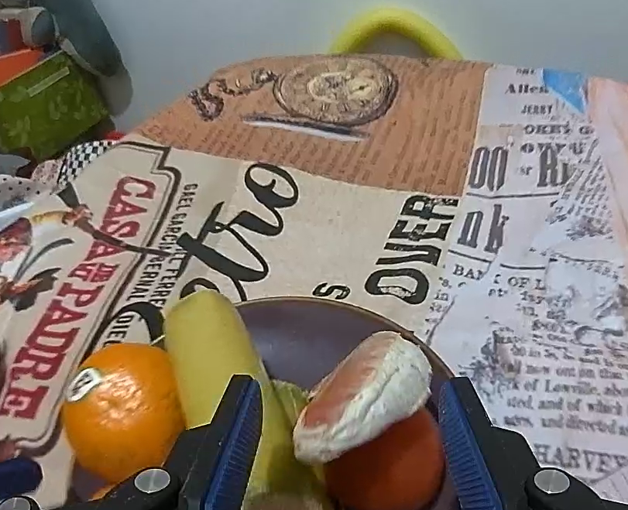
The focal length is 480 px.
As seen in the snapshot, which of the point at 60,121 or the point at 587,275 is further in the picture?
the point at 60,121

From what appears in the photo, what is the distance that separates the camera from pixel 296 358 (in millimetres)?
236

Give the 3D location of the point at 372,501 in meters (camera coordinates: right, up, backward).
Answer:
(0.020, -0.089, -0.156)

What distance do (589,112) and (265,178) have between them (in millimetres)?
300

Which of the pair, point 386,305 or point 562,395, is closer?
point 562,395

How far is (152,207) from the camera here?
39.4 cm

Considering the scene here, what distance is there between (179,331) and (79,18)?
56.78 inches

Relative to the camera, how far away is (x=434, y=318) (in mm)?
270

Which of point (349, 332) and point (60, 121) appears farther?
point (60, 121)

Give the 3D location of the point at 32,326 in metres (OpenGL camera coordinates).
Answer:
(-0.194, -0.047, -0.285)

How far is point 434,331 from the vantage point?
0.857ft

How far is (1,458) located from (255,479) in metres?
0.192

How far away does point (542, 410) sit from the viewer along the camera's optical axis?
0.669 feet

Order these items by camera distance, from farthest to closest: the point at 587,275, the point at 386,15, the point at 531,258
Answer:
the point at 386,15 > the point at 531,258 > the point at 587,275

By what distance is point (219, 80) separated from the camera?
0.502 meters

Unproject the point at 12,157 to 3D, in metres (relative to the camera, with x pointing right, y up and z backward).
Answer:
(-0.490, 0.161, -0.655)

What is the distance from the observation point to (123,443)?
17.1cm

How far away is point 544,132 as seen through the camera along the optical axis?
37.8 cm

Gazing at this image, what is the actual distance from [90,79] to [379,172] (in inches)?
55.60

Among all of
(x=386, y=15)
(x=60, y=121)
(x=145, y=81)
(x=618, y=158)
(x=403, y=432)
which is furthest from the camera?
(x=145, y=81)

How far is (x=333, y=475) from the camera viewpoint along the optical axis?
162mm

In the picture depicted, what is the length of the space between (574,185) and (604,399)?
18.7cm

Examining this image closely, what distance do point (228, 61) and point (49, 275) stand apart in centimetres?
114.9
